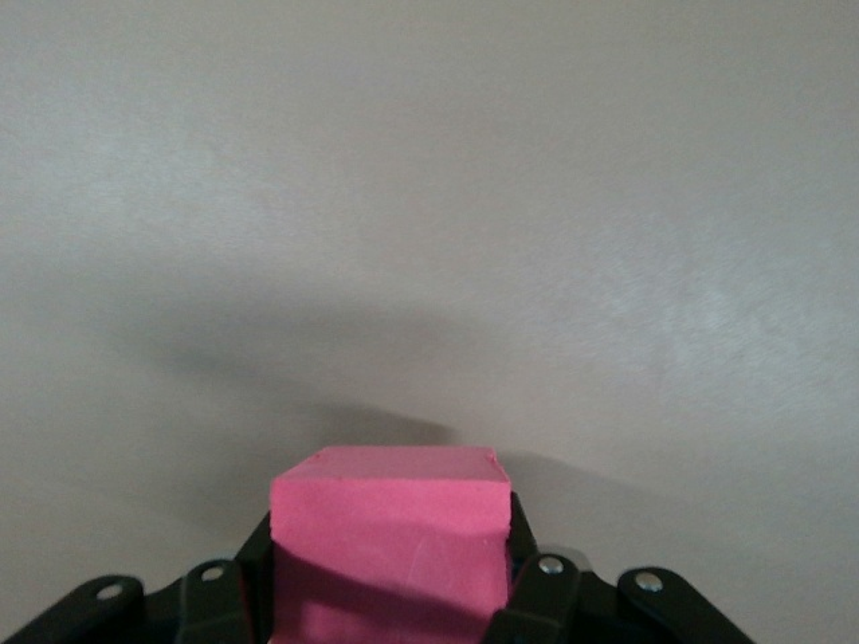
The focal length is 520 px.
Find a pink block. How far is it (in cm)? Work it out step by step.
Pixel: (389, 535)
Opposite edges: (275, 545), (505, 545)
Span in the image = 505 - 275 = 230 px
Physical span ~ 5.7 cm
Depth = focal length * physical span / span in the image = 520 * 5.7 / 230 = 12.9 cm
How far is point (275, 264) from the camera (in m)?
0.223
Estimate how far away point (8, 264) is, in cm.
23.6
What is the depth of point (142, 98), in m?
0.230
